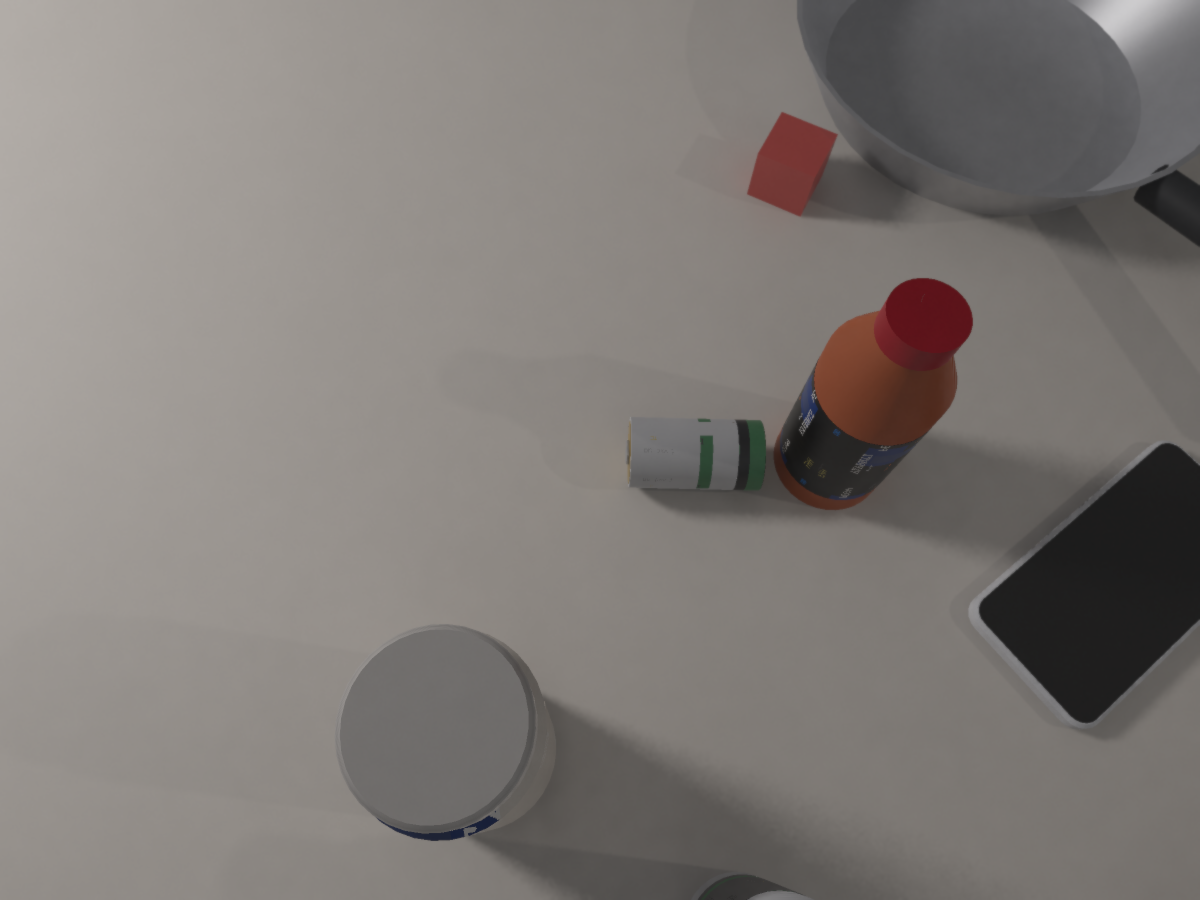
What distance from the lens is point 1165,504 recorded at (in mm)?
404

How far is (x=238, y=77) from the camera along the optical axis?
50.5cm

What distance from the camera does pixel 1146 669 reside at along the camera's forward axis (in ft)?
1.230

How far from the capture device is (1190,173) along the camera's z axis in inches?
19.33

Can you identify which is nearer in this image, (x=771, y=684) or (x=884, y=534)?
(x=771, y=684)

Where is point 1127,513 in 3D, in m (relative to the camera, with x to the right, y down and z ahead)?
(0.247, 0.030, 0.402)

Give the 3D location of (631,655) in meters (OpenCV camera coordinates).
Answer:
(0.014, 0.091, 0.381)

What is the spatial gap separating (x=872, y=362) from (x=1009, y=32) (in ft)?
1.131

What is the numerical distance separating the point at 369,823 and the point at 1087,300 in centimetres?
43.6

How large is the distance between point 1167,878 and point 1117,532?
0.476 ft

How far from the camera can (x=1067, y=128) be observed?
497mm

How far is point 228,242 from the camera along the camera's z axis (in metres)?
0.460

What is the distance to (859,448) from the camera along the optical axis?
1.121ft

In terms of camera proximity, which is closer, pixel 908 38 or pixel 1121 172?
pixel 1121 172

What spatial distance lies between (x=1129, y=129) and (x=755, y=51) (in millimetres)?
221

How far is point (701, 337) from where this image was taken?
444 millimetres

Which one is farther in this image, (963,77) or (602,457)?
(963,77)
